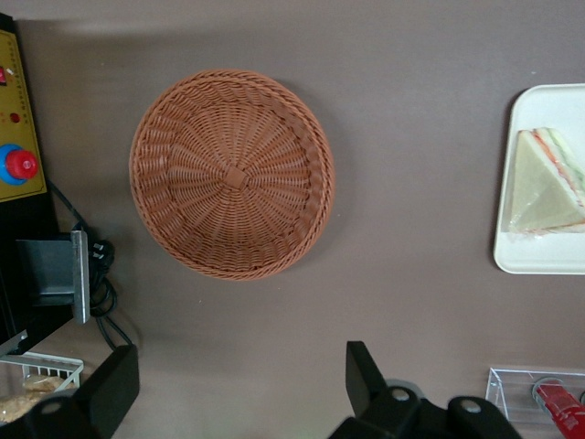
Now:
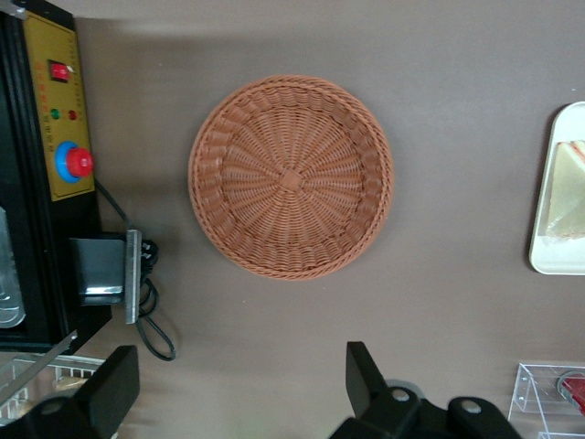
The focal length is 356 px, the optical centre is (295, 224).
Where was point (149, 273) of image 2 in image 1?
[106, 273]
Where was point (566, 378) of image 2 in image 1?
[540, 384]
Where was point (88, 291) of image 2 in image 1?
[40, 291]
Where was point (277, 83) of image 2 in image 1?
[208, 78]
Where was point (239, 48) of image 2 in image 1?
[177, 44]
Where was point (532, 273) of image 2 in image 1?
[498, 272]
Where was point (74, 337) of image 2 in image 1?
[24, 336]
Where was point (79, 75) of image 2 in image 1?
[22, 78]
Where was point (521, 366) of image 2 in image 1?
[491, 371]
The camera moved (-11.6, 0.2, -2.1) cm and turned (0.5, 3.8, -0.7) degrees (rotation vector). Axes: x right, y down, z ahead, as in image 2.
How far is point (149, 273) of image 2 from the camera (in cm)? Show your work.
In image 1: (106, 273)
Lens distortion: small
Without the rotation = (106, 273) rotated by (-0.5, -3.8, 0.7) degrees = (74, 276)
Disparity in x = 74 - 149 = -75 px
Pixels from centre = 74 - 295 = -221 px
Depth = (focal length · move right - pixels from centre · move ahead) / disparity = (356 · (-11.6) - (-221) · (-2.1)) / (-75) = (-4129.6 - 464.1) / (-75) = -4593.7 / (-75) = 61.2 cm
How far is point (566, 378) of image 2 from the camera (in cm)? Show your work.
In image 1: (540, 384)
Lens distortion: small
Without the rotation = (540, 384) rotated by (-0.5, -3.8, 0.7) degrees = (506, 384)
Disparity in x = 506 - 566 = -60 px
Pixels from centre = 506 - 295 = 211 px
Depth = (focal length · move right - pixels from centre · move ahead) / disparity = (356 · (-11.6) - 211 · (-2.1)) / (-60) = (-4129.6 - (-443.1)) / (-60) = -3686.5 / (-60) = 61.4 cm
